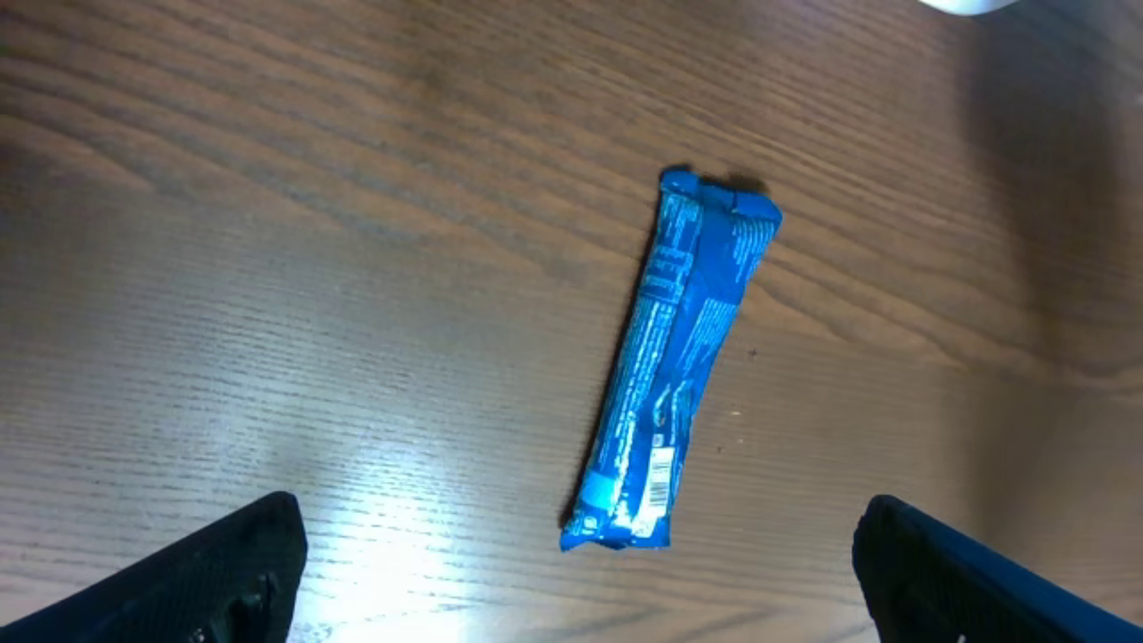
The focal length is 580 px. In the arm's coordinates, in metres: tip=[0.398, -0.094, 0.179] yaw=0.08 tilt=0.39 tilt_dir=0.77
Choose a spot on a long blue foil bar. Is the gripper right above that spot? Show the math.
Long blue foil bar: at (720, 222)
Going straight down, the gripper lands at: (450, 313)
Gap right in the image ~ 0.121 m
Gap up in the image ~ 0.043 m
Image right, in the arm's axes = (cos(yaw), sin(yaw)) = (cos(0.08), sin(0.08)) = (0.997, 0.080)
Image up, in the arm's axes = (-sin(yaw), cos(yaw)) = (-0.080, 0.997)
Move = gap right * image right + gap up * image up = 0.121 * (0.997, 0.080) + 0.043 * (-0.080, 0.997) = (0.117, 0.053) m
New position = tip + move = (0.398, -0.094) + (0.117, 0.053) = (0.515, -0.041) m
Length of the move = sqrt(0.117**2 + 0.053**2) = 0.128 m
Lined up (within 0.02 m)? 0.128 >= 0.02, so no
